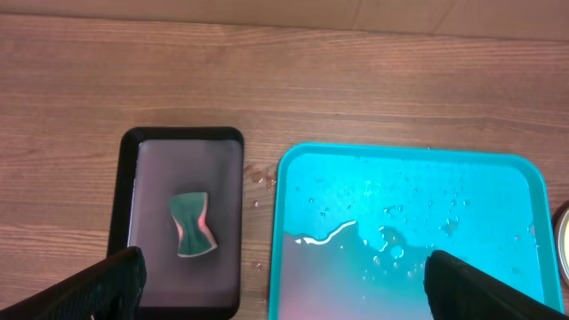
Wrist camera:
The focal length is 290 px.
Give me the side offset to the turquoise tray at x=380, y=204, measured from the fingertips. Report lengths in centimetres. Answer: Right: 14.7cm.
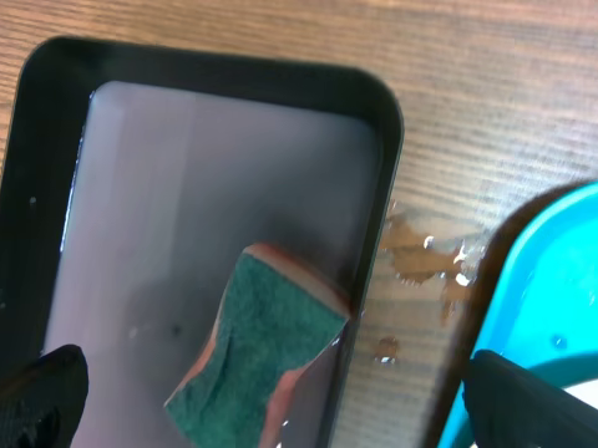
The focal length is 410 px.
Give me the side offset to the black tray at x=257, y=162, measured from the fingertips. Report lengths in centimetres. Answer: Left: 0.9cm.
